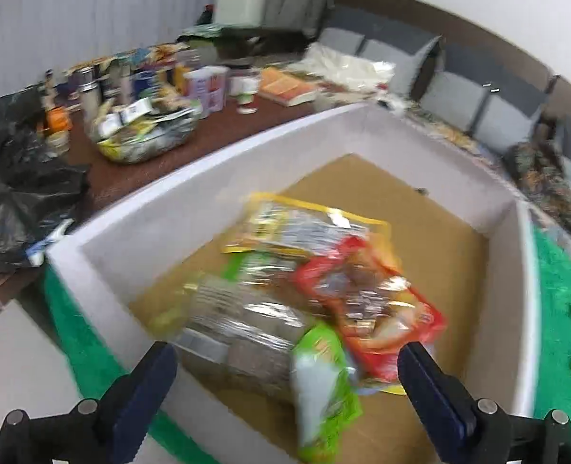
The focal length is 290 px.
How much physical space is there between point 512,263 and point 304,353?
0.29m

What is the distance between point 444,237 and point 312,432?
0.36 m

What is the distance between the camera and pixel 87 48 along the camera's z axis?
1634 mm

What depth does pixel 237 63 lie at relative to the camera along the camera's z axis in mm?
780

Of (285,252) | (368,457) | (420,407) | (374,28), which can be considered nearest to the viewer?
(420,407)

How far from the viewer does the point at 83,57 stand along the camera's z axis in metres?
1.66

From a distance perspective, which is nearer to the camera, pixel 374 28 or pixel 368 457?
pixel 368 457

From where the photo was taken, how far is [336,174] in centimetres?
45.7

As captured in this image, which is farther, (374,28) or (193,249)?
(374,28)

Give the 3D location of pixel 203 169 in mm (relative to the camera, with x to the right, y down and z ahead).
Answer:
(-73, -57, 253)

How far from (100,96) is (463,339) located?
85.9cm

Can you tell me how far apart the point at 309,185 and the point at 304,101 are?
2.026 ft

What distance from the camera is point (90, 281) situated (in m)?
0.15

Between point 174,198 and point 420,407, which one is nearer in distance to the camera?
point 420,407

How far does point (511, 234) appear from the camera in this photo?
0.33 m

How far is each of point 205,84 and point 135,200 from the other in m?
0.58

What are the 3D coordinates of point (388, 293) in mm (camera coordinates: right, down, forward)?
(88, 52, 237)

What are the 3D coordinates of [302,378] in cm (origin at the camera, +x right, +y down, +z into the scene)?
(1.0, 8.9, 16.3)

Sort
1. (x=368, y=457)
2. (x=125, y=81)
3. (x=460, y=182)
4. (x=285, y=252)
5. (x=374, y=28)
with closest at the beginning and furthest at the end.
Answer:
(x=368, y=457), (x=285, y=252), (x=460, y=182), (x=125, y=81), (x=374, y=28)

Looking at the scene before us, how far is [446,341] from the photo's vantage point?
271 millimetres

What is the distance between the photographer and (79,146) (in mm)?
562

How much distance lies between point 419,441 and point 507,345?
0.382ft

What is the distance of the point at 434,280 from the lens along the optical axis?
33.3cm
